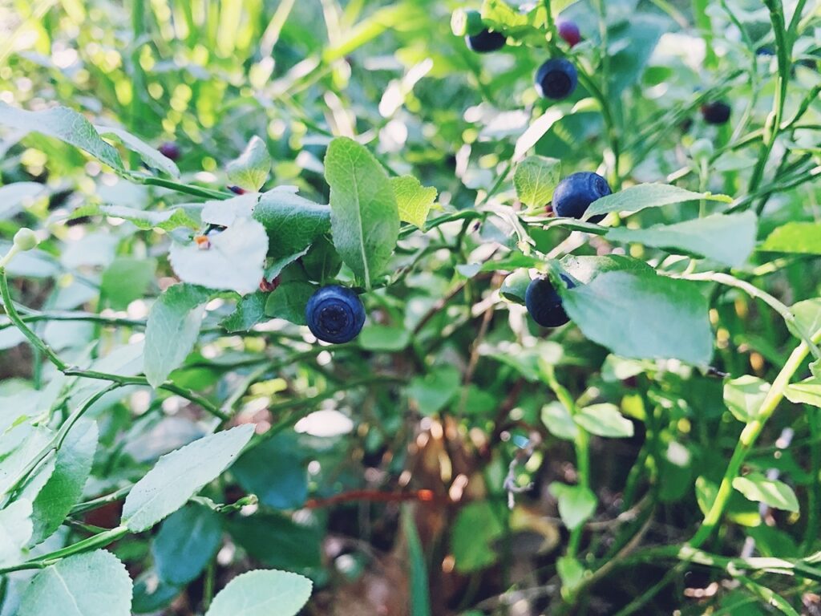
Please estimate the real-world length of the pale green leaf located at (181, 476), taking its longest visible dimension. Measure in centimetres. 2.1cm
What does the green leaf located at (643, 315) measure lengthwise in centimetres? 1.8cm
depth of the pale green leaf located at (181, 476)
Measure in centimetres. 11.6cm
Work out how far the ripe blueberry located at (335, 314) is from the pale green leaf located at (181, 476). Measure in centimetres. 2.8cm
